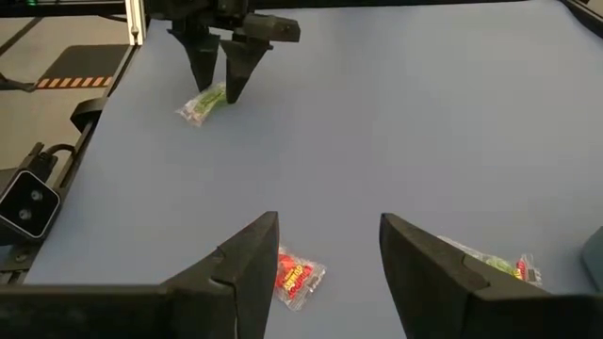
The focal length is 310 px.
closer: pixel 290,135 or pixel 35,219 = Pixel 35,219.
more distant: pixel 191,95 or pixel 253,273 = Pixel 191,95.
camera proximity pixel 53,84 vs pixel 570,110 = Pixel 570,110.
pixel 225,234 distance from lens = 25 centimeters.
real distance pixel 253,273 to pixel 570,110 = 45 centimeters.
real distance pixel 225,234 to pixel 53,84 = 210 centimeters.
